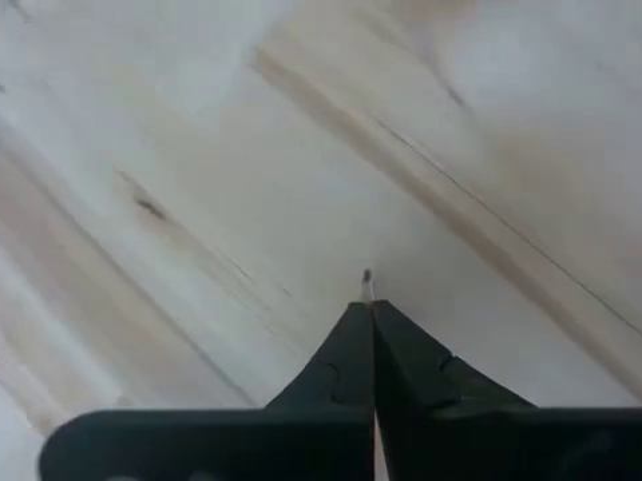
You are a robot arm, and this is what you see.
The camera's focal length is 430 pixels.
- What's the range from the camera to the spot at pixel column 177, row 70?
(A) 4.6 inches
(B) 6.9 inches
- A
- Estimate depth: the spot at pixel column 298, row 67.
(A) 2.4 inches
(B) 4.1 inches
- B
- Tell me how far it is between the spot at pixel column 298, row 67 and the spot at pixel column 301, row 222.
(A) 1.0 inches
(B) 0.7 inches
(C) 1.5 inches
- C
